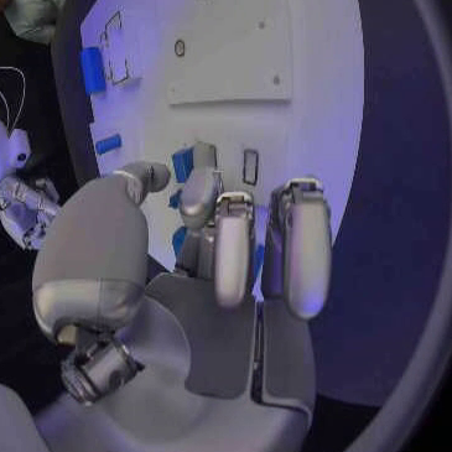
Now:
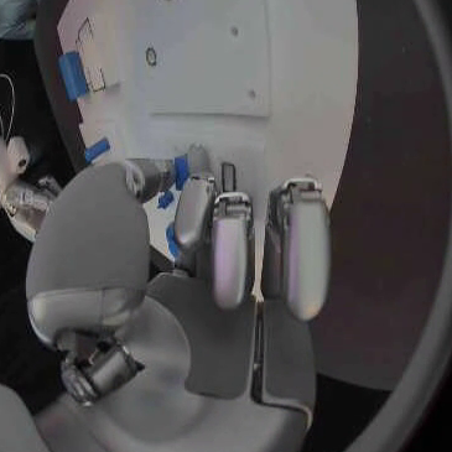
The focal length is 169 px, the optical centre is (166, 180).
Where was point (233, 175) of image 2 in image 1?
[255, 162]
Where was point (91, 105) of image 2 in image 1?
[105, 102]
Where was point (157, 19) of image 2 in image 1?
[190, 14]
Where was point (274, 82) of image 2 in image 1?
[295, 70]
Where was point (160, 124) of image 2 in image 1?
[181, 115]
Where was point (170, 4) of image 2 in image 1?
[203, 1]
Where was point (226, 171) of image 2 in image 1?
[247, 158]
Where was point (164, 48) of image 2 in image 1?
[193, 40]
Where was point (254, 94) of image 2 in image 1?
[278, 80]
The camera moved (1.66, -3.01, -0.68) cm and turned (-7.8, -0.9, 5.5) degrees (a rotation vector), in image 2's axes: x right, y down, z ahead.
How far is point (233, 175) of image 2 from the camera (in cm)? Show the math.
Same point in image 1: (255, 162)
Lens distortion: too large to triangulate
Estimated depth ~ 12.1 cm
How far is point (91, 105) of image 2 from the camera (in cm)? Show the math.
Same point in image 1: (105, 102)
Lens distortion: too large to triangulate
Estimated depth ~ 25.7 cm
